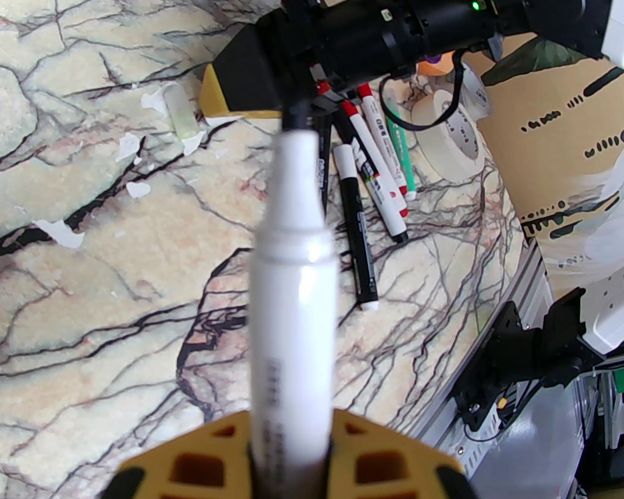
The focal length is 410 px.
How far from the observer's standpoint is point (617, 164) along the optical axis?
20.00 inches

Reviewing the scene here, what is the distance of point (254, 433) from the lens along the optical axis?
0.07m

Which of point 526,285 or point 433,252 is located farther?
point 526,285

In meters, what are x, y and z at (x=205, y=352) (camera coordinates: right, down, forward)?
(-0.064, 0.063, 0.235)

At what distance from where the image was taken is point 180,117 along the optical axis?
0.26 m

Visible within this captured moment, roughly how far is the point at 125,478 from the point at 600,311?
1.320ft

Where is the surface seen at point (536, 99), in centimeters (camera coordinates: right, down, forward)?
(38.4, -24.4, 56.7)

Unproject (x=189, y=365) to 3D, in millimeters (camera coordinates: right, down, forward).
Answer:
(-72, 70, 227)

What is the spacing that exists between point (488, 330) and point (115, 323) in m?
0.42

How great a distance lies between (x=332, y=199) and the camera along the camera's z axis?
1.106ft

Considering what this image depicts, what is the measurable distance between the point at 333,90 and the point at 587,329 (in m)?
0.33

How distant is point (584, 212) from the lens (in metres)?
0.58

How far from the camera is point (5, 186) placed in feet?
0.58

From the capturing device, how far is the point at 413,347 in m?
0.36

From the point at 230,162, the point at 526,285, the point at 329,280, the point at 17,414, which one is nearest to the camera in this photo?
the point at 329,280

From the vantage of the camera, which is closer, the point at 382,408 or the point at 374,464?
the point at 374,464

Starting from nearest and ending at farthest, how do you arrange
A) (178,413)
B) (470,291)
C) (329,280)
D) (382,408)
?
(329,280) < (178,413) < (382,408) < (470,291)

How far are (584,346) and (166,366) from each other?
378 millimetres

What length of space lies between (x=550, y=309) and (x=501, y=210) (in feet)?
0.75

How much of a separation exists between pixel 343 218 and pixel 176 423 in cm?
21.0

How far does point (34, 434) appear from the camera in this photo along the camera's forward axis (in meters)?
0.16

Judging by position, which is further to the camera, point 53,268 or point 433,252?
point 433,252

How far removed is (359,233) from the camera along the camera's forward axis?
0.33m
